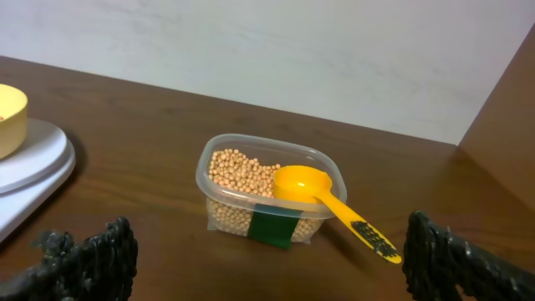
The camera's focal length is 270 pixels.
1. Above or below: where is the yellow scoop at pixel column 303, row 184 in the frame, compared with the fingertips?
above
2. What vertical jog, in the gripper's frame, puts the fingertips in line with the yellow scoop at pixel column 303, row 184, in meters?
down by 0.083 m
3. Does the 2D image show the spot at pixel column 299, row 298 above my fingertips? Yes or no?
no
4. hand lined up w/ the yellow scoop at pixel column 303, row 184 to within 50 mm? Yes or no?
no
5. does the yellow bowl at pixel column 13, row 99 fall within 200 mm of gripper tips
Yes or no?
no
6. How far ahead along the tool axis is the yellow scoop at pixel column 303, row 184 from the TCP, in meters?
roughly 0.177 m
